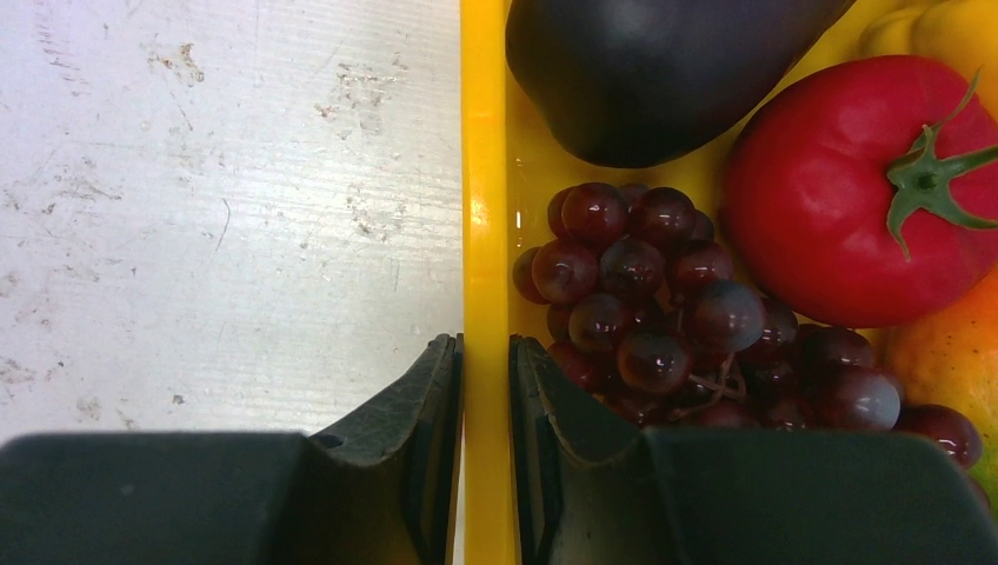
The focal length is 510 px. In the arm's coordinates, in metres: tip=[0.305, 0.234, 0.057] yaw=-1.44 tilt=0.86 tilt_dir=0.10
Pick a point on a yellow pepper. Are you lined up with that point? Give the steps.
Yellow pepper: at (944, 30)
Going straight down, the gripper lands at: (484, 344)
Error right in the image ~ 0.137 m
Error up in the image ~ 0.093 m
Image right, in the arm's axes = (cos(yaw), sin(yaw)) = (cos(-1.44), sin(-1.44)) = (0.130, -0.991)
Image up, in the arm's axes = (-sin(yaw), cos(yaw)) = (0.991, 0.130)
Move = error right * image right + error up * image up = 0.137 * (0.130, -0.991) + 0.093 * (0.991, 0.130) = (0.110, -0.124) m
Target = tip + move = (0.305, 0.234) + (0.110, -0.124) = (0.415, 0.110) m
Distance to move = sqrt(0.110**2 + (-0.124)**2) = 0.166 m
Lined up (within 0.02 m)? 0.166 >= 0.02, so no
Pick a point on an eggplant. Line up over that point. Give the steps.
Eggplant: at (643, 73)
Going straight down, the gripper lands at: (484, 344)
Error right in the image ~ 0.041 m
Error up in the image ~ 0.072 m
Image right, in the arm's axes = (cos(yaw), sin(yaw)) = (cos(-1.44), sin(-1.44)) = (0.130, -0.991)
Image up, in the arm's axes = (-sin(yaw), cos(yaw)) = (0.991, 0.130)
Move = error right * image right + error up * image up = 0.041 * (0.130, -0.991) + 0.072 * (0.991, 0.130) = (0.077, -0.031) m
Target = tip + move = (0.305, 0.234) + (0.077, -0.031) = (0.382, 0.203) m
Distance to move = sqrt(0.077**2 + (-0.031)**2) = 0.083 m
Lined up to begin with (within 0.02 m)? 0.083 >= 0.02, so no
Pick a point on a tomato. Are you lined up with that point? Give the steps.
Tomato: at (857, 232)
Going straight down, the gripper lands at: (484, 344)
Error right in the image ~ 0.102 m
Error up in the image ~ 0.032 m
Image right, in the arm's axes = (cos(yaw), sin(yaw)) = (cos(-1.44), sin(-1.44)) = (0.130, -0.991)
Image up, in the arm's axes = (-sin(yaw), cos(yaw)) = (0.991, 0.130)
Move = error right * image right + error up * image up = 0.102 * (0.130, -0.991) + 0.032 * (0.991, 0.130) = (0.045, -0.097) m
Target = tip + move = (0.305, 0.234) + (0.045, -0.097) = (0.350, 0.137) m
Distance to move = sqrt(0.045**2 + (-0.097)**2) = 0.107 m
Lined up (within 0.02 m)? 0.107 >= 0.02, so no
